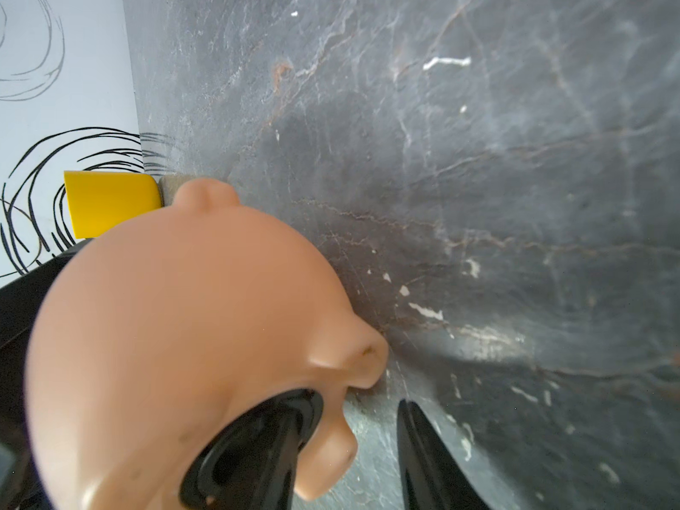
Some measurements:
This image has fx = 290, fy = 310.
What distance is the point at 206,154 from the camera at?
Roughly 254 mm
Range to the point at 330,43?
Roughly 120 mm
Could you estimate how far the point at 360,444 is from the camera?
Roughly 138 mm
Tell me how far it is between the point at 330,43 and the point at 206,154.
Roughly 175 mm
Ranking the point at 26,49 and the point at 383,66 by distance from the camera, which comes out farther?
The point at 26,49
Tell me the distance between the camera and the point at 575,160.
Roughly 64 mm
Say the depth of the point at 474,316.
Roughly 87 mm
